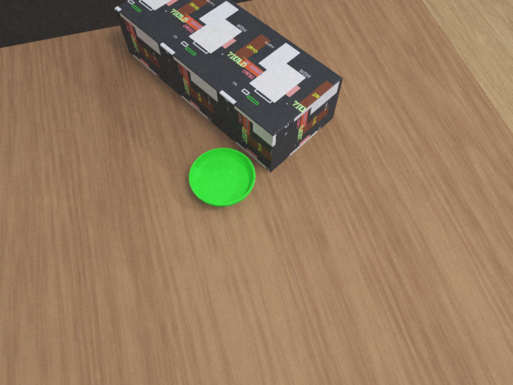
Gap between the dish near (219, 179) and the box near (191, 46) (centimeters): 0.8
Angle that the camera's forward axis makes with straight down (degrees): 28
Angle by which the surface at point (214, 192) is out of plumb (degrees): 90
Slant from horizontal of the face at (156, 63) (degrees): 90
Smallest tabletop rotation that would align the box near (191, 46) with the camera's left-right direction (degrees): 45
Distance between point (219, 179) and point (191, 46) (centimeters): 12.7
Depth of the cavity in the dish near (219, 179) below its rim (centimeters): 0.9
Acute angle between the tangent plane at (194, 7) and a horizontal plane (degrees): 0
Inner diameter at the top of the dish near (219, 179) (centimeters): 5.7
